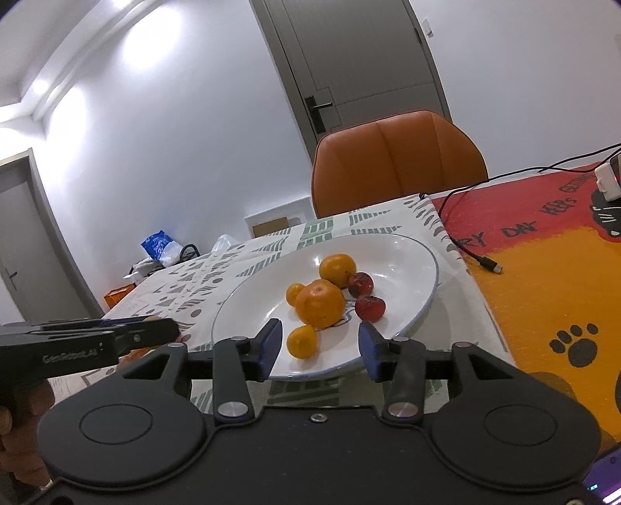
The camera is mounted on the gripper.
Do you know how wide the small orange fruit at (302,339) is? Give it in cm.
2.5
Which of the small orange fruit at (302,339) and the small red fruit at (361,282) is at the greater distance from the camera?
small red fruit
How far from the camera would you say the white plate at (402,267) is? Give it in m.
0.267
